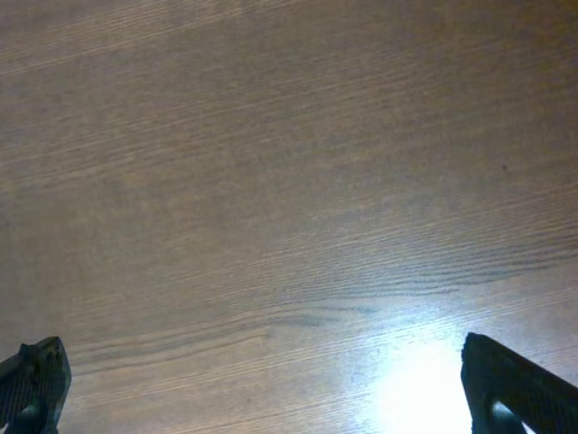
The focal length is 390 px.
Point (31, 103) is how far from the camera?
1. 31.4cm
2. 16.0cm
1.

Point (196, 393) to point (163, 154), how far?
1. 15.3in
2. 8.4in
2.

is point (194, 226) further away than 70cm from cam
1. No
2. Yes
1.

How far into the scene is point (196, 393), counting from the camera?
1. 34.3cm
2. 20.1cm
1.

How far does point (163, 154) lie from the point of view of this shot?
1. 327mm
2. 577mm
1.

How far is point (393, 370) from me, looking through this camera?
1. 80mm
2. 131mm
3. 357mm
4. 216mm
3.

